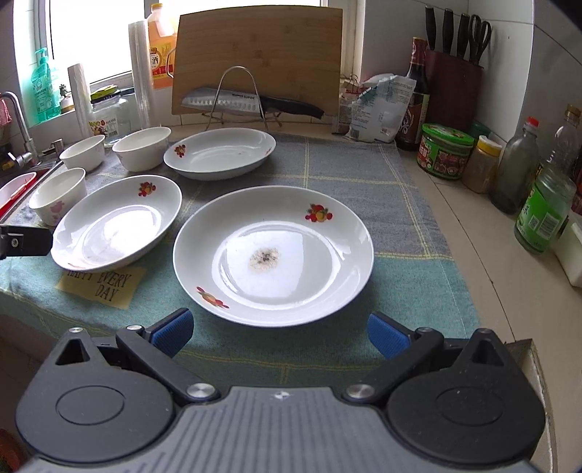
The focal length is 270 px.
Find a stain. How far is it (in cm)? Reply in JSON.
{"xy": [265, 258], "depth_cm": 26.3}
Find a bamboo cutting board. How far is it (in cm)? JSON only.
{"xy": [290, 48], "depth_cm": 43.2}
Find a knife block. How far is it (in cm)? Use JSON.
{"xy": [453, 79], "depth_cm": 37.6}
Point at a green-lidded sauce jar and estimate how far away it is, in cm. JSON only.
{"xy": [445, 148], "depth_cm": 37.4}
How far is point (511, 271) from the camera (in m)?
0.25
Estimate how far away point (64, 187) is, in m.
0.34
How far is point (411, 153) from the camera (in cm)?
48.8
